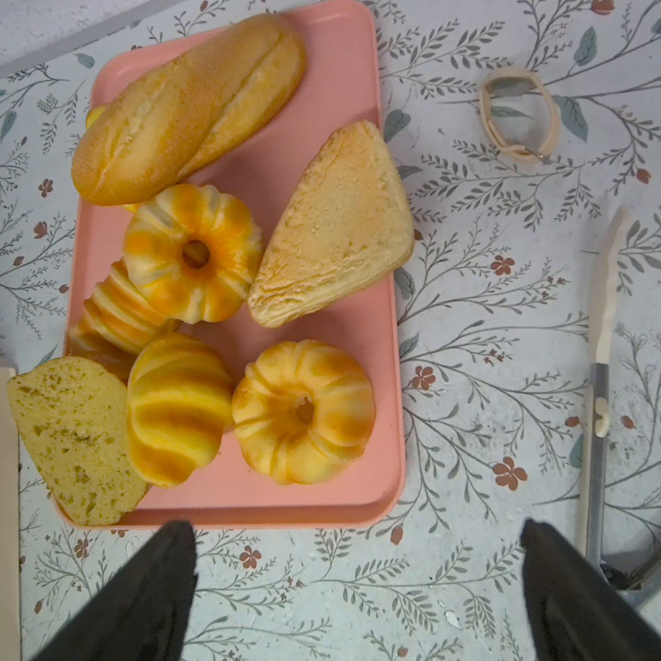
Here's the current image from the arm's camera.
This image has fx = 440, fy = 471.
> Which way, right or left in the image, would the triangular sandwich @ (332, 227) be shoved if the ridged roll @ (177, 408) were pushed straight into it?
right
> In 'from the camera, the green-speckled slice @ (75, 433) is on the ___ of the long loaf @ (190, 117)', which option is correct, right or left?
left
> If the triangular sandwich @ (332, 227) tows the long loaf @ (190, 117) behind it, which way is the pair heading in the image, left or right?
right
> Scanning the picture right to left like Arabic text, which would you reach first, the green-speckled slice @ (75, 433) or the ridged roll @ (177, 408)?
the ridged roll
